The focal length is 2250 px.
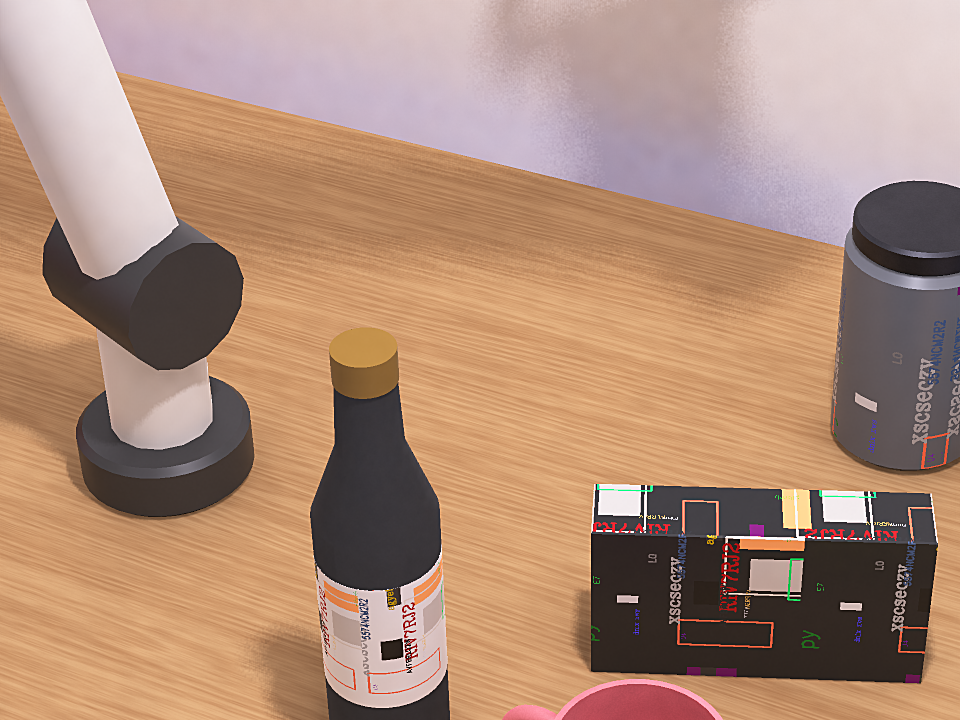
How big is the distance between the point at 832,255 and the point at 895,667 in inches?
15.29

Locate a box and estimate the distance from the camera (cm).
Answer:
(761, 582), 110.0 cm

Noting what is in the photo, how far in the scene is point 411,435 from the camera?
130.7cm

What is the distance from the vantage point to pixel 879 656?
1.12m

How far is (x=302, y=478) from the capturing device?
4.193ft

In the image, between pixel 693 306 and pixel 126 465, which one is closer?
pixel 126 465

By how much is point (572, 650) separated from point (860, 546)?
167mm

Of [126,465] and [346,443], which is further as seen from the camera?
[126,465]

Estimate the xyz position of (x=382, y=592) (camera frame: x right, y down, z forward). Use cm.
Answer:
(-4.5, 10.6, 103.0)

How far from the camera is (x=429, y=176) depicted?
1.54 metres

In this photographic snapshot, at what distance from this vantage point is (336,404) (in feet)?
3.26

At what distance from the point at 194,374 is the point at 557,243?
32.3cm

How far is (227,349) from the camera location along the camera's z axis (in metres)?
1.38

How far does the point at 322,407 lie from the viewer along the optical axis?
4.366ft

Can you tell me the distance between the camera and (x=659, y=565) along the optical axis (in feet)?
3.61

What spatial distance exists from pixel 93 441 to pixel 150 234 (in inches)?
5.88

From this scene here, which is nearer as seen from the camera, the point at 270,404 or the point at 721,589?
the point at 721,589

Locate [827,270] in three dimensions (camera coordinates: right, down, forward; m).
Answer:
(0.221, -0.057, 1.432)
